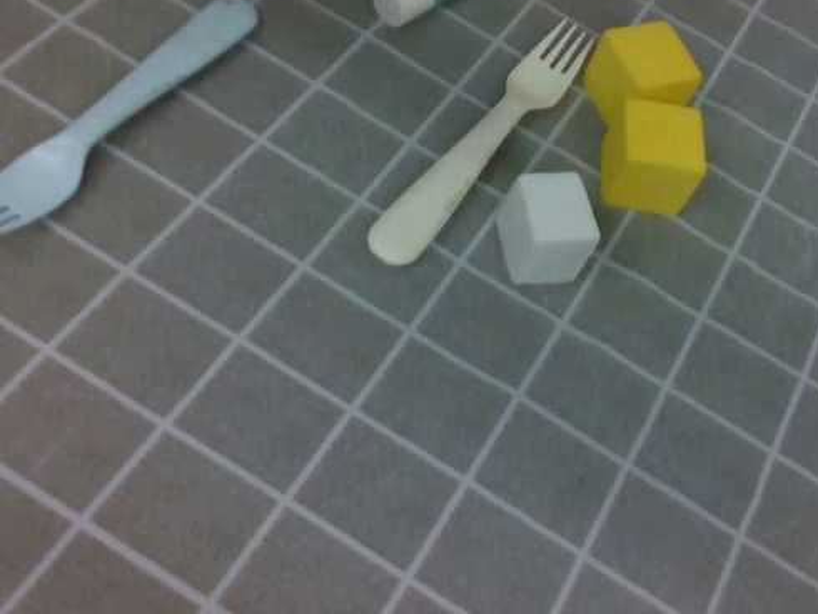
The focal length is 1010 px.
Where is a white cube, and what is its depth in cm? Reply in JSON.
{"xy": [550, 227], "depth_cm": 37.9}
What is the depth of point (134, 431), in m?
0.33
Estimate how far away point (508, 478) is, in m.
0.36
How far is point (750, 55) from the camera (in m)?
0.52
